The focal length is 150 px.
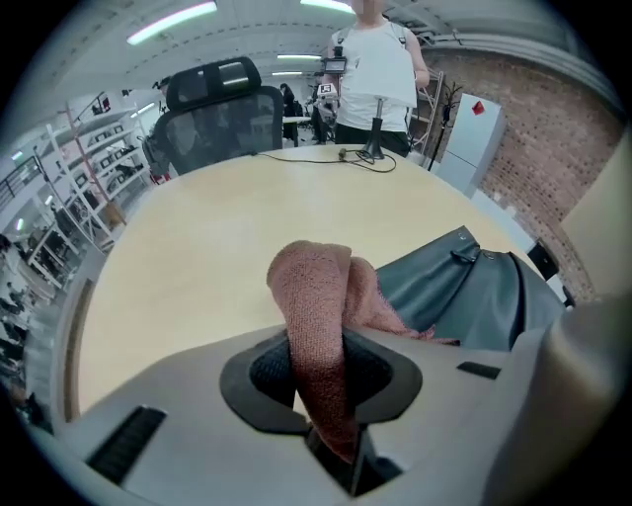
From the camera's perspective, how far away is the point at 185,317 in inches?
5.65

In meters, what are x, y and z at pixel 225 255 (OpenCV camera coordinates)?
(-0.140, 0.007, 0.209)

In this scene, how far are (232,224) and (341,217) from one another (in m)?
0.20

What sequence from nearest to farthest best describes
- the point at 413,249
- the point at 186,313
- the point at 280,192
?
the point at 186,313 < the point at 413,249 < the point at 280,192

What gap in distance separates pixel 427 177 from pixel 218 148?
0.79 metres

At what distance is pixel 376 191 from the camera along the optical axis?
334 mm

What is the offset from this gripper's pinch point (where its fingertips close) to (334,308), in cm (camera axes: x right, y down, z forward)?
(0.3, -1.8, -2.4)

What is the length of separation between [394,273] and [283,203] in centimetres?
24.3

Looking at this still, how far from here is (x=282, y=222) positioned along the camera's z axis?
10.06 inches

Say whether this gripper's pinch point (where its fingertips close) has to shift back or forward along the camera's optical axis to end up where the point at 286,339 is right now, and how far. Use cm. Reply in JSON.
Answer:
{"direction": "back", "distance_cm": 3.0}

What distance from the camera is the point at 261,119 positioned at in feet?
1.52

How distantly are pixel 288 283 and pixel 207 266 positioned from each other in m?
0.18

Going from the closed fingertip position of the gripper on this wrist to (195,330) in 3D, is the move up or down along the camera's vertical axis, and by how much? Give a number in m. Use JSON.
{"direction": "down", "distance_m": 0.041}

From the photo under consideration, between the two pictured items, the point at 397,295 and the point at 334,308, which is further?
the point at 397,295

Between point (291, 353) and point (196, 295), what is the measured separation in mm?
169

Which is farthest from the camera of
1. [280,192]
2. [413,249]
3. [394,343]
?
[280,192]

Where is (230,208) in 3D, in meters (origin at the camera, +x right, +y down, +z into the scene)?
(-0.190, -0.094, 0.297)

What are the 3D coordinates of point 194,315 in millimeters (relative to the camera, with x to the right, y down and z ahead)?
(-152, 81, 146)

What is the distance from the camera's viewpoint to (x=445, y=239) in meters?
0.22

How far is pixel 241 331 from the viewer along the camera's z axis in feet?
0.46

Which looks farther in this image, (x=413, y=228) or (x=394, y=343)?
(x=413, y=228)

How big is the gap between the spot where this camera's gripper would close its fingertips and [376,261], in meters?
0.12

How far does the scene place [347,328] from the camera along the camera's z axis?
3.61 inches

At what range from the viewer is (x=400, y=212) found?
0.28 m

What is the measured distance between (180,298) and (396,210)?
406 millimetres

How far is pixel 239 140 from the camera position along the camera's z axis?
1.568ft

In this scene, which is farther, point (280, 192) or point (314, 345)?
point (280, 192)
